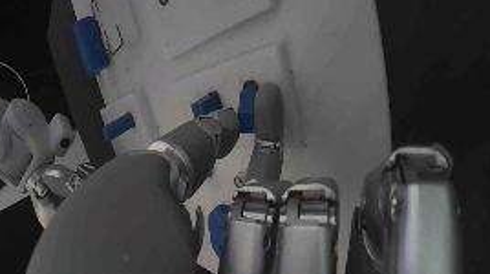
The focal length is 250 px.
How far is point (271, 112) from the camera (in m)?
0.124
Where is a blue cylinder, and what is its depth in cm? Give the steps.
Pixel: (86, 31)
Edges: (83, 18), (99, 72)
Span in pixels = √((99 − 83)² + (72 − 18)²) = 56 px
Physical span ≈ 6.1 cm
Distance from the camera = focal length × physical span ÷ span in pixels = 250 × 6.1 ÷ 56 = 27.2 cm
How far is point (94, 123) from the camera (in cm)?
48.3
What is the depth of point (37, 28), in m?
1.172
